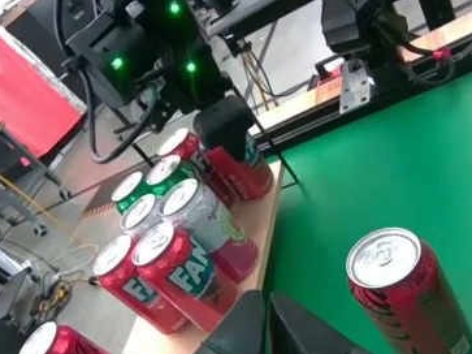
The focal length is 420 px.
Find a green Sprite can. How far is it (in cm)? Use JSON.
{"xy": [173, 171], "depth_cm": 51.6}
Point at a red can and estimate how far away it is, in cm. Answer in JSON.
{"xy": [173, 262], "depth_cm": 39.9}
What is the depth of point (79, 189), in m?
4.28
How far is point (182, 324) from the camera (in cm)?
49.1
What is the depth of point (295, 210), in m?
0.61
